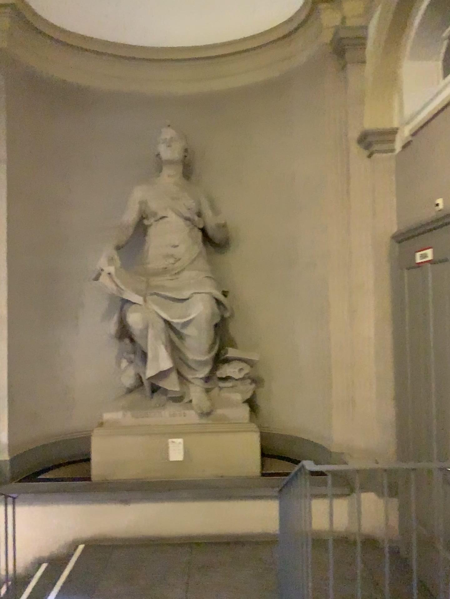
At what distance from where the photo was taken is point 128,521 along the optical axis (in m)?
4.52

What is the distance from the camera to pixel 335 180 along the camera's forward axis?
494 cm

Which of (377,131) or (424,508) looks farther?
(377,131)

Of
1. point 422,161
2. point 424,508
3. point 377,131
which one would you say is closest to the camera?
point 424,508

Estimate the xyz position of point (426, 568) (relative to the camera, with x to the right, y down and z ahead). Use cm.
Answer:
(150, 204, 369)

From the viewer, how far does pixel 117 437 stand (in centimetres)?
476

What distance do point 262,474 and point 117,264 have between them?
2529mm

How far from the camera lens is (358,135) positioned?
4707mm

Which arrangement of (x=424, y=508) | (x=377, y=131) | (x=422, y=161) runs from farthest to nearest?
(x=377, y=131) → (x=422, y=161) → (x=424, y=508)

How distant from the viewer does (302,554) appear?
7.05 feet

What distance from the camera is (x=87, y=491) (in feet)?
14.6

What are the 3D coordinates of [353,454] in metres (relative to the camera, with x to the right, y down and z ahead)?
(1.26, 1.56, 4.83)

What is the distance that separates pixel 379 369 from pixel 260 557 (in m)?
1.94

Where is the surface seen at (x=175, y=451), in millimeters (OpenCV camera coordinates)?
(-466, 1536, 4824)

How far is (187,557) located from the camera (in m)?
4.28

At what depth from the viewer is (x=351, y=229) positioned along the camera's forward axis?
15.7ft

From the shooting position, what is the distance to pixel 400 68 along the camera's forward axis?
4309 mm

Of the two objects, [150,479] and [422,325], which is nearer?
[422,325]

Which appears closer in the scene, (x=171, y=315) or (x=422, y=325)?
(x=422, y=325)

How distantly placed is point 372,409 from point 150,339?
7.18 feet

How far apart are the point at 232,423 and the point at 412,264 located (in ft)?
7.43

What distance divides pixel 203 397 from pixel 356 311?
171cm

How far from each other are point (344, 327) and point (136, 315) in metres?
2.01
